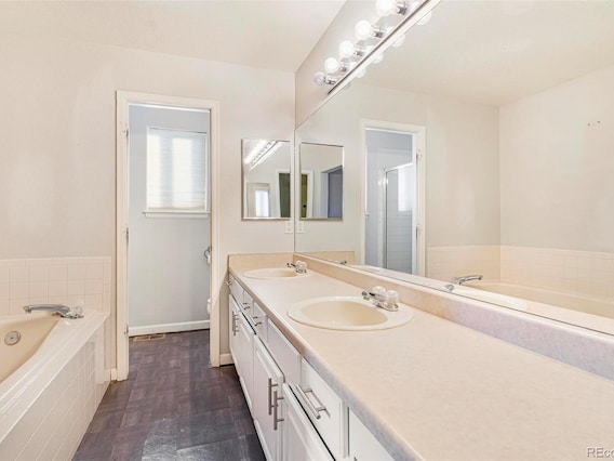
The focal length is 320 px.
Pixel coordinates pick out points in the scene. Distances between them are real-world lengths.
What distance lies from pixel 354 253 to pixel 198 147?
2.25 m

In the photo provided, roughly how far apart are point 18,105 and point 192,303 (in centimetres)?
214

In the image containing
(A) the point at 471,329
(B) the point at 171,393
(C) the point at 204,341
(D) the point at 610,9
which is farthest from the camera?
(C) the point at 204,341

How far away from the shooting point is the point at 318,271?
7.22ft

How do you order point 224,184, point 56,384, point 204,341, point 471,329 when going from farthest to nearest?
point 204,341, point 224,184, point 56,384, point 471,329

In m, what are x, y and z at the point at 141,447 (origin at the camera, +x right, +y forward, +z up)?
(-0.84, 1.61, -1.09)

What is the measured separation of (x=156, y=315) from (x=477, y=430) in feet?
11.0

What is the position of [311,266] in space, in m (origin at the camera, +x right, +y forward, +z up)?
(0.04, 2.32, -0.27)

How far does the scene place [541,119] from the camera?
2.75 feet

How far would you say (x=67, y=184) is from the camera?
2196mm

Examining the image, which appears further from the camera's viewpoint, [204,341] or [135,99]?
[204,341]

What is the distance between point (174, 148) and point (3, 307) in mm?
1871

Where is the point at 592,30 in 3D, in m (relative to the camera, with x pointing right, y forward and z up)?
(0.65, 0.71, 0.45)

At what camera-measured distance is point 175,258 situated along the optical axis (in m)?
3.30

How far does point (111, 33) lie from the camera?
6.94ft

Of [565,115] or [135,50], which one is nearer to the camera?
[565,115]

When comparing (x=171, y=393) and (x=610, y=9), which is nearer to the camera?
(x=610, y=9)

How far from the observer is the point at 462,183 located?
44.3 inches

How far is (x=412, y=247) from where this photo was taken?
1381mm

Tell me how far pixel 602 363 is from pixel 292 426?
81 cm

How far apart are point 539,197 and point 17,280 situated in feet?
9.44

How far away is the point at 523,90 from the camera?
2.87 feet

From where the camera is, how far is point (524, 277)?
2.95 feet
